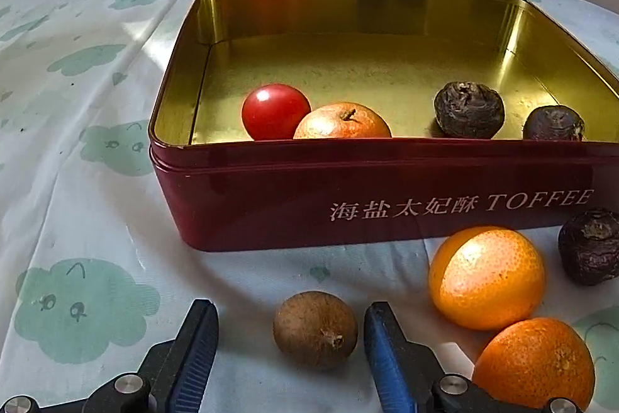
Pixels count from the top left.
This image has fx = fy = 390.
Vertical direction in the photo, the red toffee tin seen at [413, 199] to the apple: up.
Horizontal move in the image needed to bring the red toffee tin seen at [413, 199] to the tomato seen at [275, 111]: left.
From the camera's view, relative to the red toffee tin seen at [413, 199], the brown round fruit seen at [316, 329] is on the left.
Toward the brown round fruit seen at [316, 329], the red toffee tin seen at [413, 199] must move in the image in this vertical direction: down.
the brown round fruit seen at [316, 329] is the destination; in depth from the camera, the tomato seen at [275, 111] goes closer
